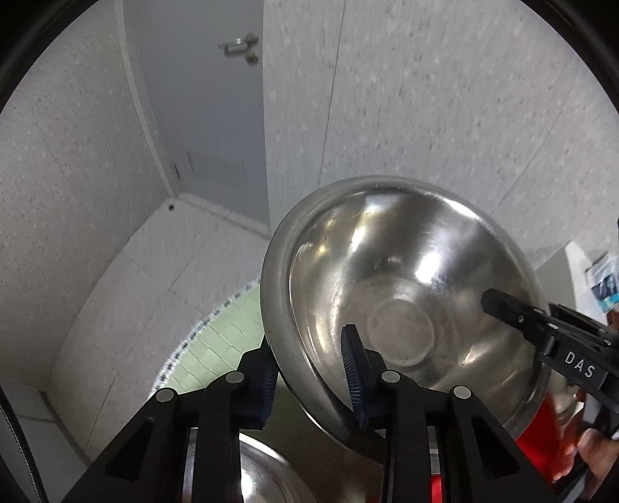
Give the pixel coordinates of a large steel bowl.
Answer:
(406, 294)

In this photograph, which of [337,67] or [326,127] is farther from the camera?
[326,127]

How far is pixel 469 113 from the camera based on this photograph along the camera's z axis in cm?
18.2

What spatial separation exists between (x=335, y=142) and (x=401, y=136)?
9.8cm

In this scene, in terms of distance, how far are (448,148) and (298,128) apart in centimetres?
21.5

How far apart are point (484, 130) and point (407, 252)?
0.185m

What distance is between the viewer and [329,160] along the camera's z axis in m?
0.344

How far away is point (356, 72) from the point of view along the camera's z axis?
0.691 ft

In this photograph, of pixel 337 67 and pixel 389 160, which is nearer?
pixel 337 67

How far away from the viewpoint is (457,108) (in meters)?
0.186

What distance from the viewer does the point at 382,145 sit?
0.282 m

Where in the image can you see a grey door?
[200, 116]

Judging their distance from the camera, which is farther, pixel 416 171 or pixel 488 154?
pixel 416 171

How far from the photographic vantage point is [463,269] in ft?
0.603

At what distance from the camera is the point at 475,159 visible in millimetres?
223

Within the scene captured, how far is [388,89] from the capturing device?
0.694 feet

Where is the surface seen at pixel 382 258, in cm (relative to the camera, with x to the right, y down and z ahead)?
(5.8, -0.9, 19.1)

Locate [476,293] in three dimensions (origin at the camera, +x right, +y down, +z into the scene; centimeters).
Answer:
(14.5, 2.0, 17.6)

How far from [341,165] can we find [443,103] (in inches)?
7.23
